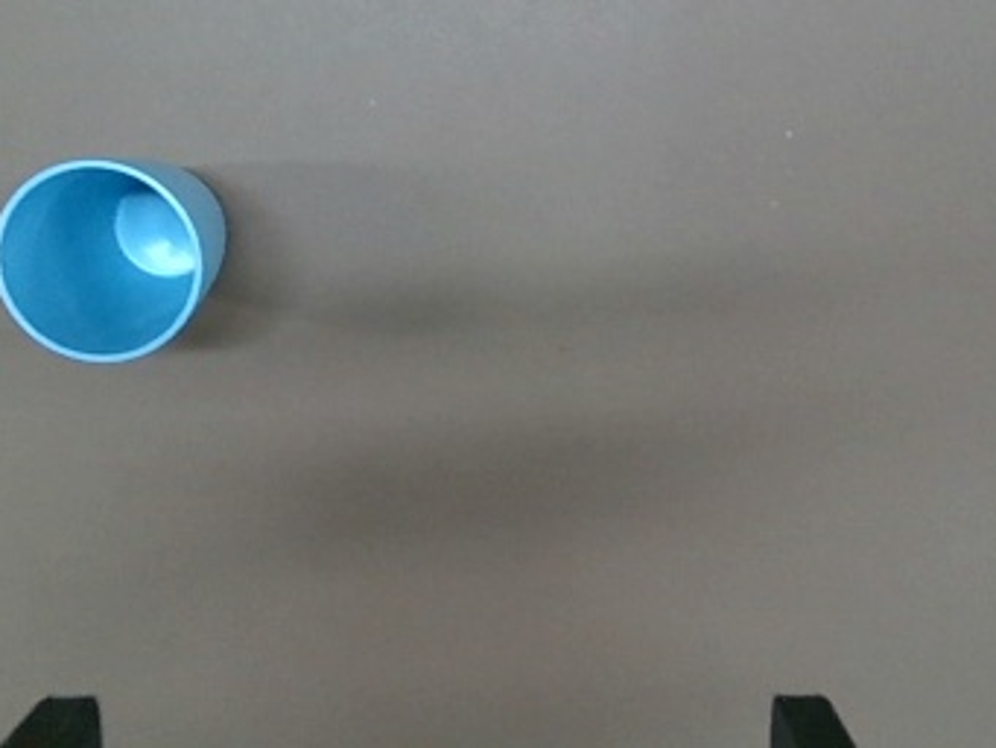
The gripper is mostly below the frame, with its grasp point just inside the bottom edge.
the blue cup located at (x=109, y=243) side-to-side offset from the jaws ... 17.5cm left
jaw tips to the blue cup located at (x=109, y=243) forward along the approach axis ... 36.2cm
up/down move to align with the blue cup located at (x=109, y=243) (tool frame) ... 5.3cm up
